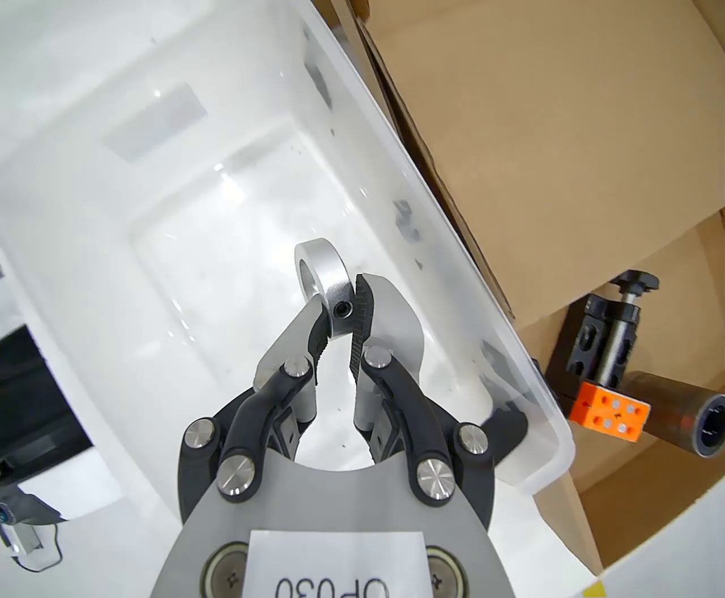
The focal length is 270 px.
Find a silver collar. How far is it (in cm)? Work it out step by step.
Pixel: (323, 272)
Edges: (307, 241), (346, 334)
Size in the image = sqrt((346 - 307)**2 + (334 - 241)**2) = 101 px
Real size ~ 4.6 cm
Depth = focal length * real size / size in the image = 270 * 4.6 / 101 = 12.3 cm
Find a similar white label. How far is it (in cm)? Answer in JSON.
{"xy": [335, 566], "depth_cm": 4.8}
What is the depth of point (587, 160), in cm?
16.4
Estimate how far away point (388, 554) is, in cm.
4.9
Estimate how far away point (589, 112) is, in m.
0.163
